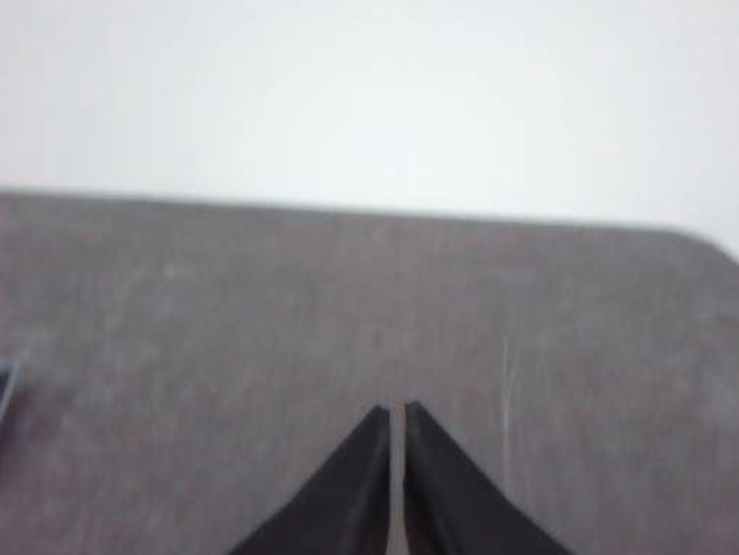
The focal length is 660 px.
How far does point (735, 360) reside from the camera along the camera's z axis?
0.474 meters

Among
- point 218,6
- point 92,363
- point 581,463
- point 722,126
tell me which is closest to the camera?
point 581,463

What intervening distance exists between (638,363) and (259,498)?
0.282 m

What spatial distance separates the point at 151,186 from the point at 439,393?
1.496 feet

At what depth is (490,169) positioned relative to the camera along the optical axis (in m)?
0.715

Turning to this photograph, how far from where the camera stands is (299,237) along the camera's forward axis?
25.50 inches

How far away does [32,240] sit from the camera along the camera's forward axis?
60.1 cm

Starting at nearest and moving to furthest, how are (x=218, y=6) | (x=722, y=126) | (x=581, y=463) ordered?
(x=581, y=463) → (x=218, y=6) → (x=722, y=126)

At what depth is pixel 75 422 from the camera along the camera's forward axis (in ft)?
1.222

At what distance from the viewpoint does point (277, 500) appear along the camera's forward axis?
1.069ft

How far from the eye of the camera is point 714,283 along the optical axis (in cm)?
60.3

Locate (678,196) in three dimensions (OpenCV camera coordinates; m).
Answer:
(0.344, -0.090, 0.727)

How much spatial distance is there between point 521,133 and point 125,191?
433 millimetres

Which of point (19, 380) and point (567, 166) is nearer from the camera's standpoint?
point (19, 380)

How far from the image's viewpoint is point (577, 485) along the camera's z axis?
0.344 metres

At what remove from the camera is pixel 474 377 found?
1.422ft

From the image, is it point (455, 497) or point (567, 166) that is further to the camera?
point (567, 166)

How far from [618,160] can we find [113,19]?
535mm

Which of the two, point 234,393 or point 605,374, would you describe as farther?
point 605,374

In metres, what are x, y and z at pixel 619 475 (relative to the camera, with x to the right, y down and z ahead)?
(0.135, 0.106, 0.354)

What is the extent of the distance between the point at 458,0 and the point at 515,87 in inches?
4.09

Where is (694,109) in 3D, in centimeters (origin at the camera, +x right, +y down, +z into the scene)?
(34.0, -17.7, 68.2)

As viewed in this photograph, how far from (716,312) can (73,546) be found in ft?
1.621
